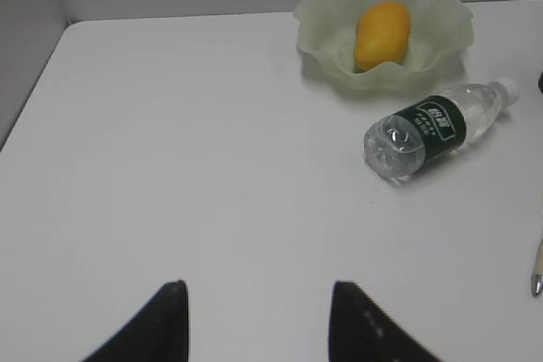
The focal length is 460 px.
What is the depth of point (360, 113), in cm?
52.1
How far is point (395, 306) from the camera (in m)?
0.364
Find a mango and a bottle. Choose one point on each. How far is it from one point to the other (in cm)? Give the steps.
Mango: at (384, 26), depth ≈ 53.8 cm
Bottle: at (432, 127), depth ≈ 42.0 cm
Offset across the image ≈ 13.3 cm
Depth offset = 53.8 − 42.0 = 11.8 cm
Total distance = √(offset across the image² + depth offset²) = √(13.3² + 11.8²) = 17.8 cm
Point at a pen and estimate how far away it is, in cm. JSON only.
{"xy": [541, 268], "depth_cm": 36.8}
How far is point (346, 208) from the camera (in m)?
0.432
